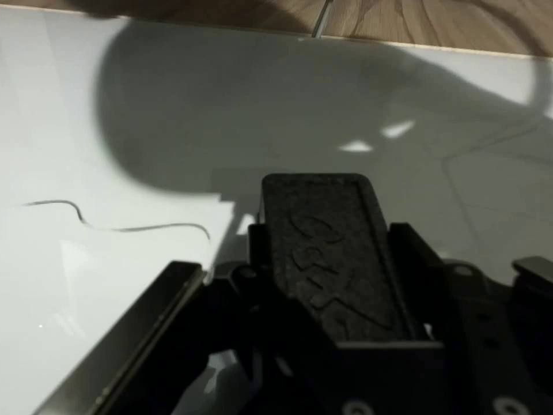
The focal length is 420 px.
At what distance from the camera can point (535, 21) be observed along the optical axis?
1.763 feet

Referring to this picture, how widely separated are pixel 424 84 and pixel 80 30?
1.233 ft

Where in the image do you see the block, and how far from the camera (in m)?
(334, 260), 0.150 m

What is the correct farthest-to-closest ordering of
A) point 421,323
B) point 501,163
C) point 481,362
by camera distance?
point 501,163 > point 421,323 > point 481,362

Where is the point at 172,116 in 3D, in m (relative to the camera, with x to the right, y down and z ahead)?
(-0.086, -0.076, 0.346)

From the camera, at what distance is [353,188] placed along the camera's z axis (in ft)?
0.580

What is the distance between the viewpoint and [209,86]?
1.271 feet

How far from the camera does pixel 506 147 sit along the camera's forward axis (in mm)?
361

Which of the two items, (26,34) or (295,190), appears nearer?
(295,190)

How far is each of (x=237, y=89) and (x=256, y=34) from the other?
12.6cm

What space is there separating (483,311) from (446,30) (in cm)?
48.2

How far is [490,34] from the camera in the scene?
1.636 feet

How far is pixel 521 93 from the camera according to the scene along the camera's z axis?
1.369 feet

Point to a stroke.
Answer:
[127, 229]

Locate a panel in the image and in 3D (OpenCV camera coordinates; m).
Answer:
[443,26], at (0.197, -0.214, 0.509)

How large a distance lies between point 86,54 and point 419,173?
0.343 meters

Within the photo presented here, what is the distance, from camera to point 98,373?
82mm

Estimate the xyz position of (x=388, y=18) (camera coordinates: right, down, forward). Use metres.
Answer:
(0.136, -0.231, 0.521)

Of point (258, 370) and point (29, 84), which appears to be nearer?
point (258, 370)

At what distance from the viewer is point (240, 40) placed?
465 mm
